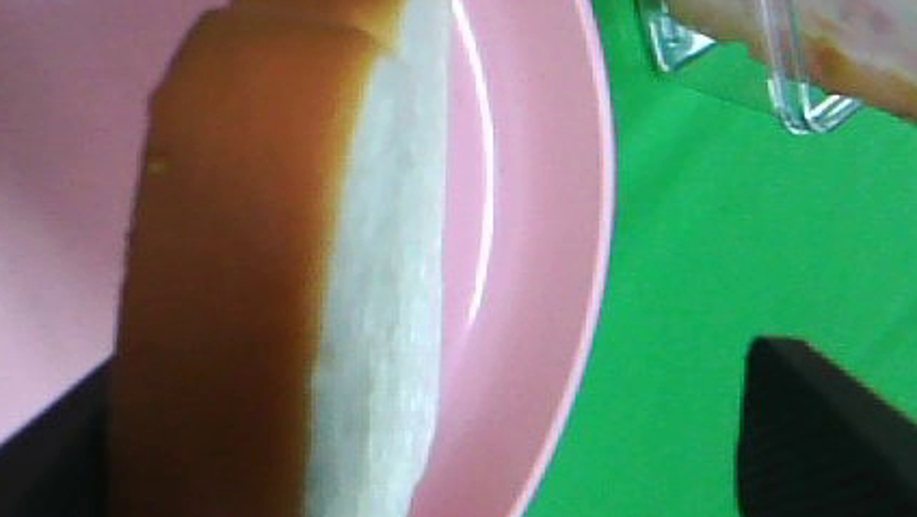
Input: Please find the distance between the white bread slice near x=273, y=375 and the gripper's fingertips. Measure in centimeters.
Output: 4.3 centimeters
